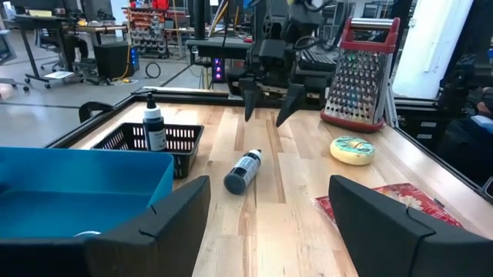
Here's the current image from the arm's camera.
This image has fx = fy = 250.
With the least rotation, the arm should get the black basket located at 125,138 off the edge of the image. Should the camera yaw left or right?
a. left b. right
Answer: b. right
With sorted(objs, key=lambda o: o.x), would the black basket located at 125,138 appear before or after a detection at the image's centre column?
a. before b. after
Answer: a. before
